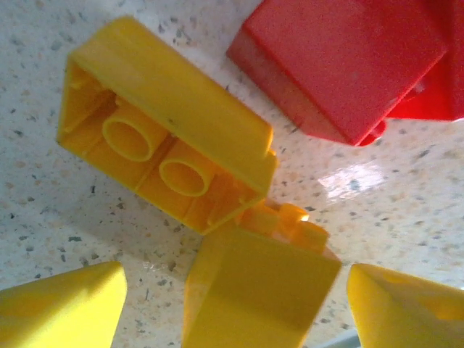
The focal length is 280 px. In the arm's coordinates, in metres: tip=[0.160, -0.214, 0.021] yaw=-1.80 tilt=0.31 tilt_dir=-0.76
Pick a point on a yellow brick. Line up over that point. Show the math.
Yellow brick: at (254, 290)
Spot straight below the gripper: (235, 277)
Error right in the image ≈ 0.002 m
Error up in the image ≈ 0.010 m (measured in the arm's xy plane; from this camera angle, the point appears below the landing spot)
Image right, in the arm's axes = (cos(yaw), sin(yaw)) = (cos(-1.80), sin(-1.80)) = (-0.227, -0.974)
Image up, in the arm's axes = (-sin(yaw), cos(yaw)) = (0.974, -0.227)
Move = error right × image right + error up × image up = 0.002 × (-0.227, -0.974) + 0.010 × (0.974, -0.227) = (0.009, -0.004) m
Goal = tip + move = (0.160, -0.214) + (0.009, -0.004) = (0.169, -0.218) m
Length of the move = √(0.009² + (-0.004)²) = 0.010 m
Lined up to begin with (within 0.02 m)? 0.010 < 0.02, so yes
